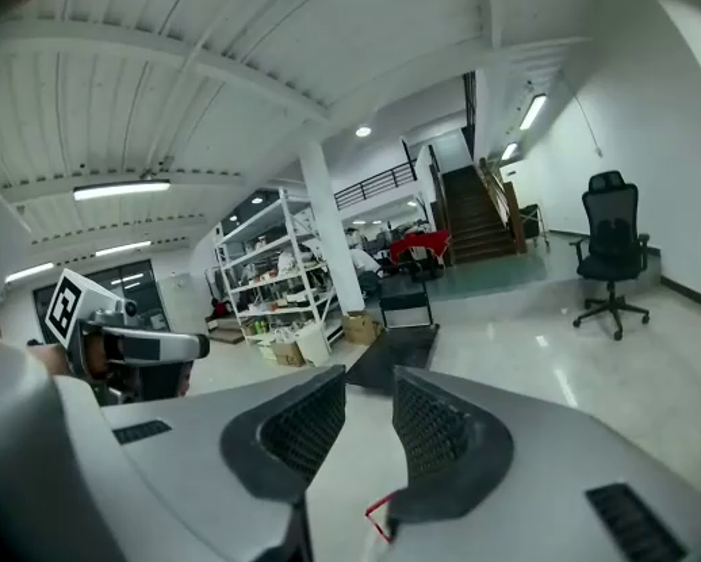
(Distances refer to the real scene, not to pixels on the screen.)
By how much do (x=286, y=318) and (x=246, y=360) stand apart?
92.2cm

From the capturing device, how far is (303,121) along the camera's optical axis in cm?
220.9

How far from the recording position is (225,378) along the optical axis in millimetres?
2391

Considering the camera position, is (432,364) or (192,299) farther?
(192,299)

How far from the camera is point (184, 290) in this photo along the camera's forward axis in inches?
196.21

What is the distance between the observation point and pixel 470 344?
161.2cm

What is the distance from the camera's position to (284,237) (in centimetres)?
226.9

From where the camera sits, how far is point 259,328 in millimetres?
3295

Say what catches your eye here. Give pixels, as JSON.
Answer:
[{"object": "red handle", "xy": [374, 519]}]

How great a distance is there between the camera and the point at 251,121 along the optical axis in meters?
1.909

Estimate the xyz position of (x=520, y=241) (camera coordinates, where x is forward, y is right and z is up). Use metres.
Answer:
(2.798, 2.891, 0.645)

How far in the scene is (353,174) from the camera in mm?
8252

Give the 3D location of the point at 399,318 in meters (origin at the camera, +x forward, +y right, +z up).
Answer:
(2.431, 0.596, -0.467)

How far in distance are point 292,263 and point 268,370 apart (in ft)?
4.382

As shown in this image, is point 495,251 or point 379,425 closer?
point 379,425

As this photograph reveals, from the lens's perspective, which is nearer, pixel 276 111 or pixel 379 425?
pixel 379 425

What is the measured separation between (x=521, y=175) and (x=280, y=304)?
6173 millimetres

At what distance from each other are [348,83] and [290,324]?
336.8 centimetres
